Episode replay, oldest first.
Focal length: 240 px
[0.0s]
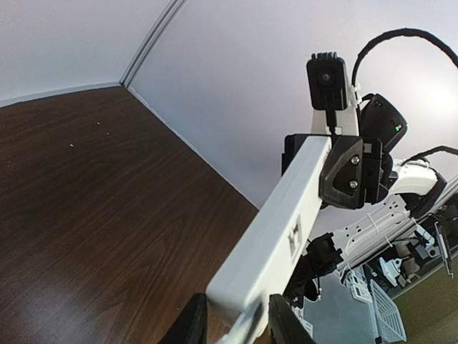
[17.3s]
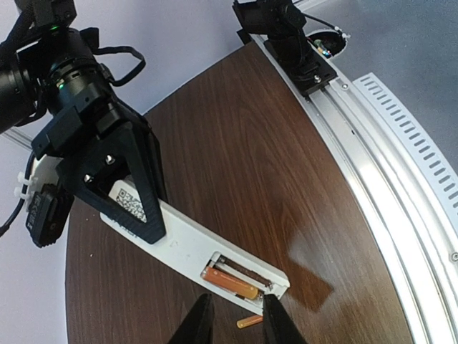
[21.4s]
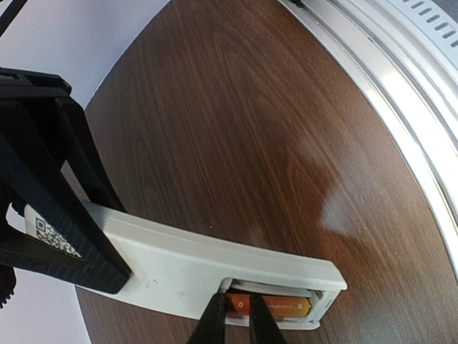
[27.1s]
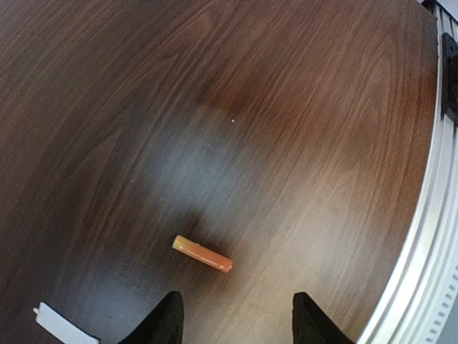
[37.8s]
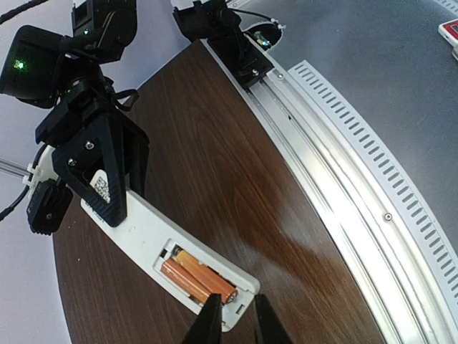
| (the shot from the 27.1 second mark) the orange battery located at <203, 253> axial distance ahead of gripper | 6.1 cm |
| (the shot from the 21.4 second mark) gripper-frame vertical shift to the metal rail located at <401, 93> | 8.6 cm up |
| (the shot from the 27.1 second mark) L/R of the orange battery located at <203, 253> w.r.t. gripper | left |
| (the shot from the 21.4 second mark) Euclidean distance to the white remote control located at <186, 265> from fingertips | 3.0 cm |
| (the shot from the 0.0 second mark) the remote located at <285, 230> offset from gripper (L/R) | 2.1 cm right |
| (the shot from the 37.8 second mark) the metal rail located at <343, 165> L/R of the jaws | right |
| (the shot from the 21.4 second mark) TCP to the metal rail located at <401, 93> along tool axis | 11.3 cm |
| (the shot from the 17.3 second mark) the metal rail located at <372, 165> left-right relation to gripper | right |
